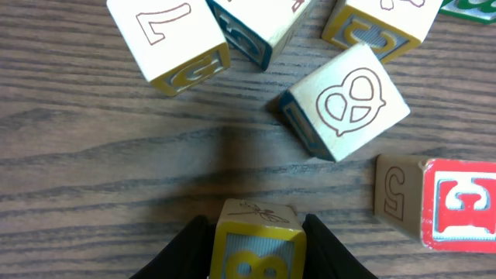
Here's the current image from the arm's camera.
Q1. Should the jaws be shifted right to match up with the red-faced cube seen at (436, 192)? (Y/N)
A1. Y

